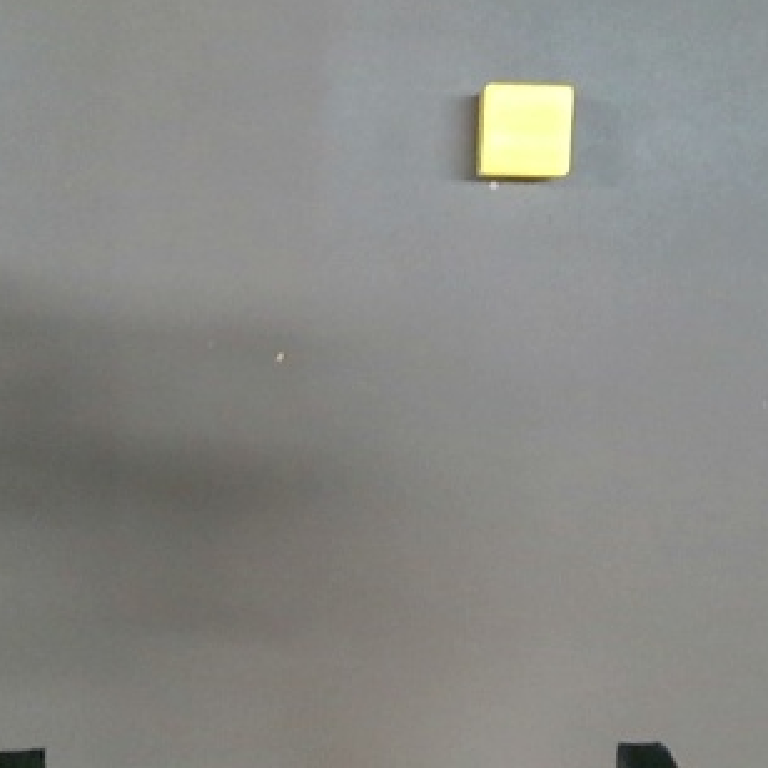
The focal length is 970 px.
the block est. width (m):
0.056
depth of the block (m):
0.543
